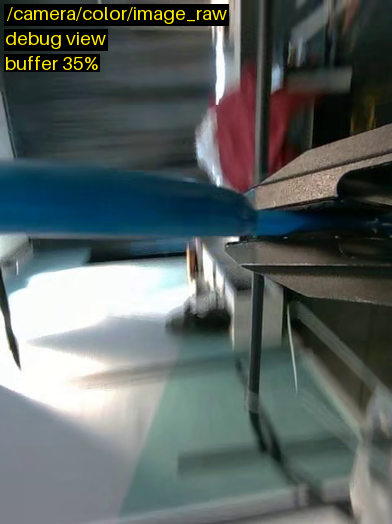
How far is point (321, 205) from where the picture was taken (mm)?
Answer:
72 millimeters
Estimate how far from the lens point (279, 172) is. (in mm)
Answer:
78 millimeters
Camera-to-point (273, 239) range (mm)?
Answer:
80 millimeters
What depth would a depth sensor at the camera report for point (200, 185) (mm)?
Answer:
68 millimeters
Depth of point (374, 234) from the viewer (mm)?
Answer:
77 millimeters
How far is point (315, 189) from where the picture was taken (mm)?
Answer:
69 millimeters
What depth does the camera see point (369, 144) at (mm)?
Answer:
63 millimeters
